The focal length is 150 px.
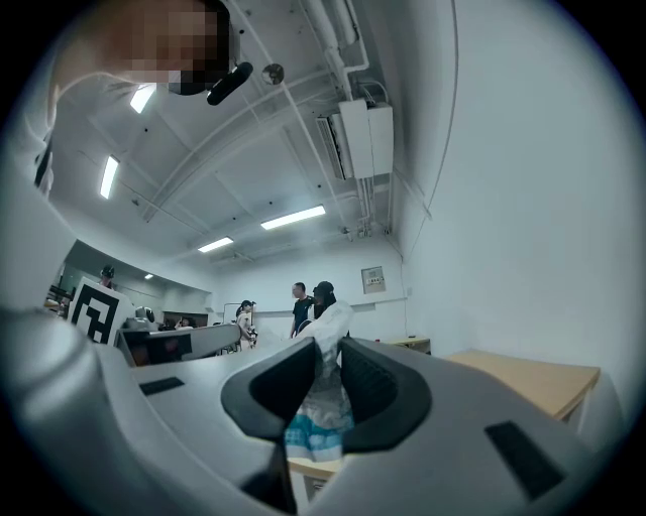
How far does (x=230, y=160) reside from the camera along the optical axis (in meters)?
1.992

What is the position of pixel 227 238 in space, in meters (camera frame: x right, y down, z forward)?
(-2.095, -0.503, 2.914)

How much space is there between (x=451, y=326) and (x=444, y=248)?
2.585ft

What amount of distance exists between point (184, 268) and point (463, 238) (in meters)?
5.911

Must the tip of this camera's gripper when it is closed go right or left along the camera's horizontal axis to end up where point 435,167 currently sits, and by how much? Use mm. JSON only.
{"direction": "right", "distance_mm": 985}

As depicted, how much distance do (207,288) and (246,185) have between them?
3.777m

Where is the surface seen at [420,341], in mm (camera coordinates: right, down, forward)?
(1398, 1175, 1900)

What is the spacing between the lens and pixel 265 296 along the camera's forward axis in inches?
151.47

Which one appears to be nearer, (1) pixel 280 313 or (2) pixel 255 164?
(2) pixel 255 164

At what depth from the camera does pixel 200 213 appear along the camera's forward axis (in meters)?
2.900

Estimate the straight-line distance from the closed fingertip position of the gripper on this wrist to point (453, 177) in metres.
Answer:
1.405

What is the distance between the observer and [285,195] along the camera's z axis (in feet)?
9.050

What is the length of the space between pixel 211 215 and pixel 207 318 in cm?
351.4

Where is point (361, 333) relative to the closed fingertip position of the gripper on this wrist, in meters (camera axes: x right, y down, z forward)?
(0.750, 1.421, 2.837)

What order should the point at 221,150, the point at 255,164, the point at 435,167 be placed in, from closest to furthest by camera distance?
the point at 435,167
the point at 221,150
the point at 255,164

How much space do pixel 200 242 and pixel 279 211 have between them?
2.713 m

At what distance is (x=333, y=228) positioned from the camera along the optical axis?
338.2cm

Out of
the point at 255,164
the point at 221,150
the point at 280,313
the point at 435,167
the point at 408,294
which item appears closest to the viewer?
the point at 435,167

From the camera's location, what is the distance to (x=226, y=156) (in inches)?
70.62

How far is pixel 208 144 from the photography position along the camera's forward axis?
5.288 feet

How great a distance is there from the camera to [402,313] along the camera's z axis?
275.7cm

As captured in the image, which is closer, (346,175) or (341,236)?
(346,175)

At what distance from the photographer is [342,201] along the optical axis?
105.11 inches

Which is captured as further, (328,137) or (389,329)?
(389,329)

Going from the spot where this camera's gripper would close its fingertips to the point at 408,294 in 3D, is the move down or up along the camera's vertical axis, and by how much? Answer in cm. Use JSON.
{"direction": "down", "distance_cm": 59.8}

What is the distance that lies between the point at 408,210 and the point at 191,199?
4.177 m

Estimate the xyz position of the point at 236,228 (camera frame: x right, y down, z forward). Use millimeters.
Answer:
(-2073, -784, 3219)
